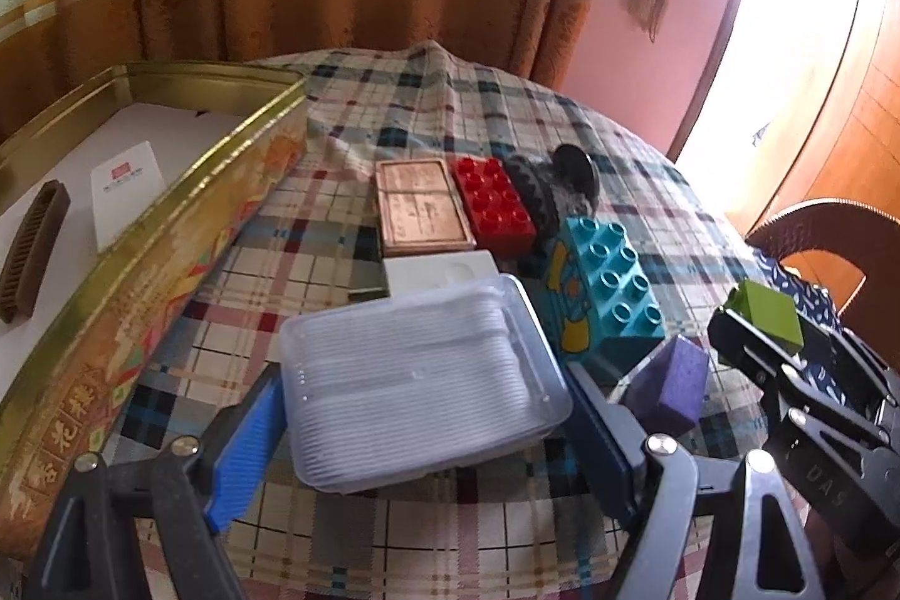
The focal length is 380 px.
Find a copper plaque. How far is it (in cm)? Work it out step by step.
Position in the image: (422, 207)
Edges: (378, 211), (461, 202)
Size in pixels = √((461 - 378)² + (211 - 202)²) = 83 px
Physical size ≈ 4.2 cm
Distance = focal length · physical size / size in pixels = 380 · 4.2 / 83 = 19.2 cm
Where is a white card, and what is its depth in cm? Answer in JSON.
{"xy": [127, 197], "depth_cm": 13.7}
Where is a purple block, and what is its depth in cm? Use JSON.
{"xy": [669, 389], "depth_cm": 10.8}
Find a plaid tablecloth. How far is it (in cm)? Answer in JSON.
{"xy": [422, 577], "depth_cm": 9.3}
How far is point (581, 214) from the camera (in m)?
0.18
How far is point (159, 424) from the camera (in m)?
0.11
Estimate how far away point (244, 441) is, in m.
0.08
